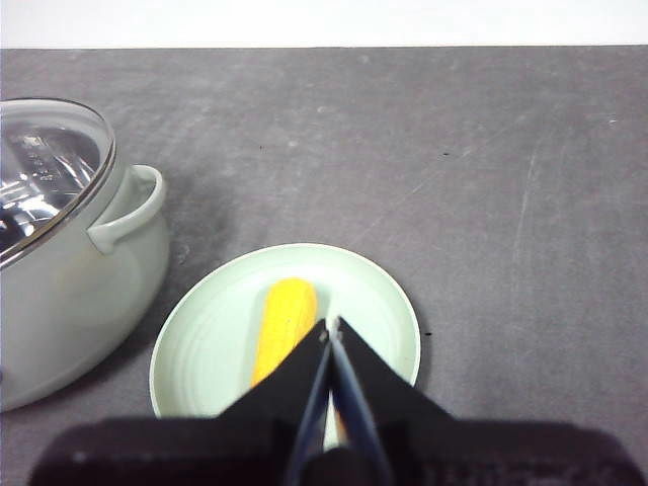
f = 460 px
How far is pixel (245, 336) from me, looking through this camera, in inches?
About 14.6 in.
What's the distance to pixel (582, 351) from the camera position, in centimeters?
About 33.9 cm.
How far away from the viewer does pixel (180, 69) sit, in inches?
About 29.5 in.
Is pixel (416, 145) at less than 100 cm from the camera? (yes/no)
Yes.
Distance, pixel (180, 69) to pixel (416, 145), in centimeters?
About 44.0 cm.
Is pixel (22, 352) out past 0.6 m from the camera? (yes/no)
No.
